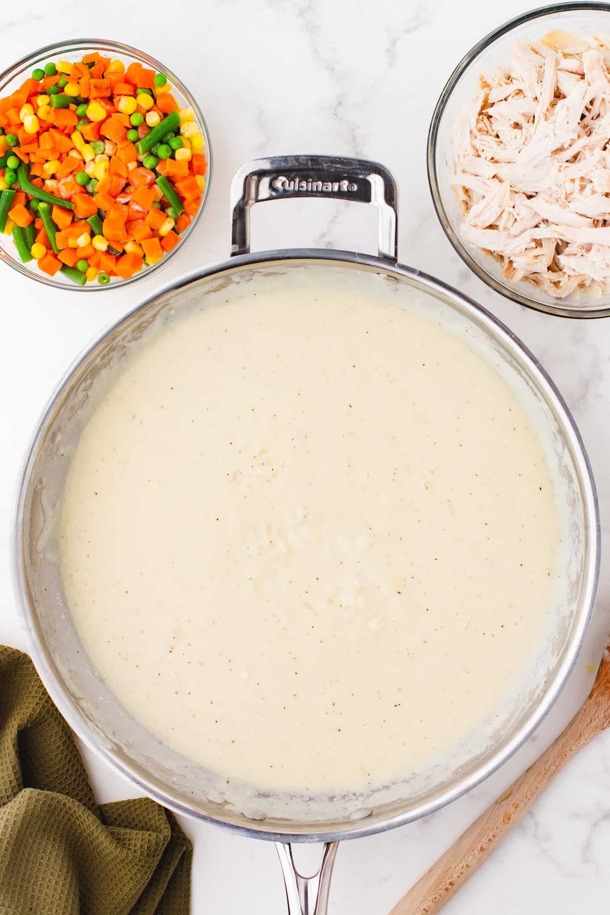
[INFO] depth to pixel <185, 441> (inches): 23.3
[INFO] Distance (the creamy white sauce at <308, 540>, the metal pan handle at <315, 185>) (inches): 7.3
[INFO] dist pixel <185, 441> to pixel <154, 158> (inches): 6.4
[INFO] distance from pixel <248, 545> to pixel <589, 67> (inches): 12.2
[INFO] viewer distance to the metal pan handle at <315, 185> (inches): 21.7
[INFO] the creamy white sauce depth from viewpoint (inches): 23.2
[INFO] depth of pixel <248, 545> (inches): 23.3
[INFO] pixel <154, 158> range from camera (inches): 24.2
